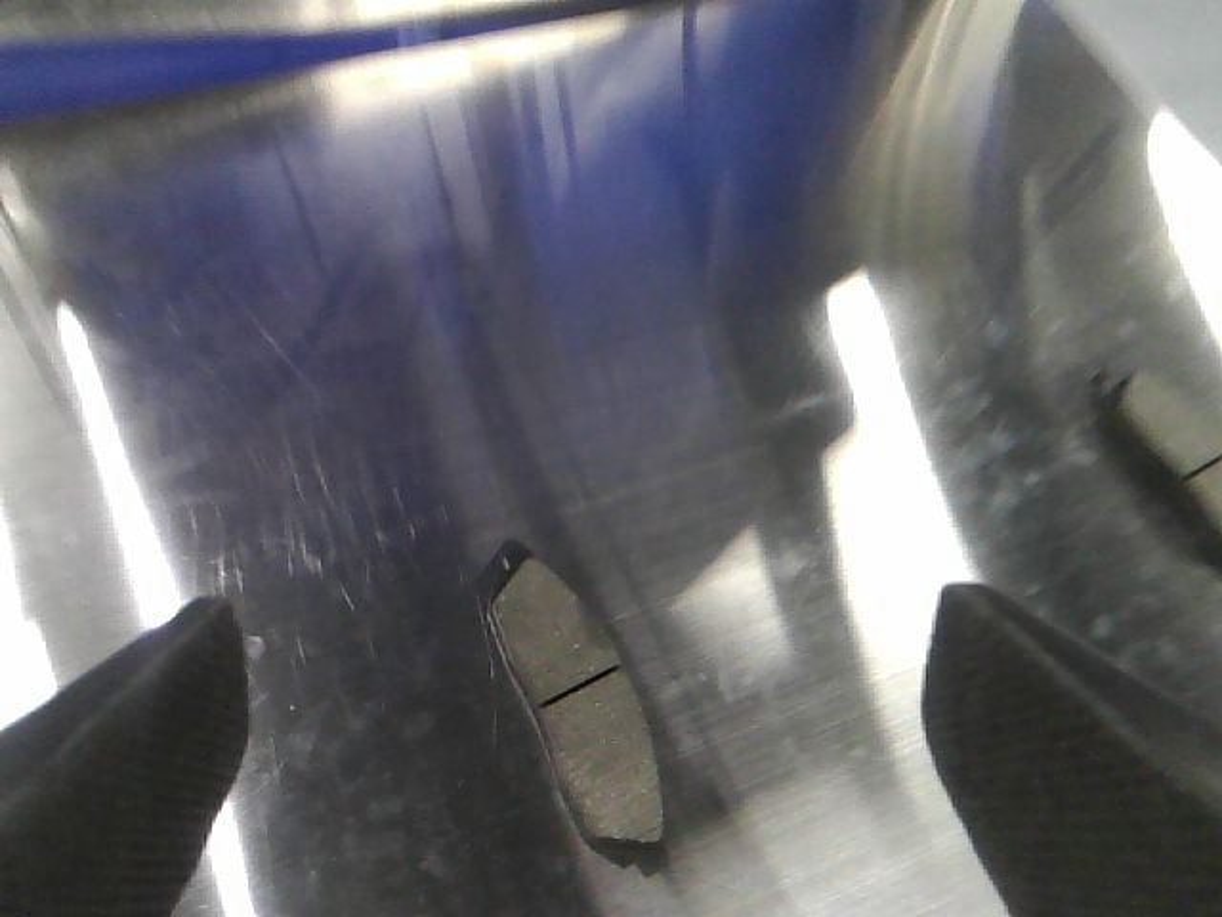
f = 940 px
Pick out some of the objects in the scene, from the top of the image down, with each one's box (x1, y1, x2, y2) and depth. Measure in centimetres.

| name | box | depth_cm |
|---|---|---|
| gray elongated block | [1115, 371, 1222, 478] | 39.4 |
| gray elongated block | [493, 558, 663, 844] | 31.4 |

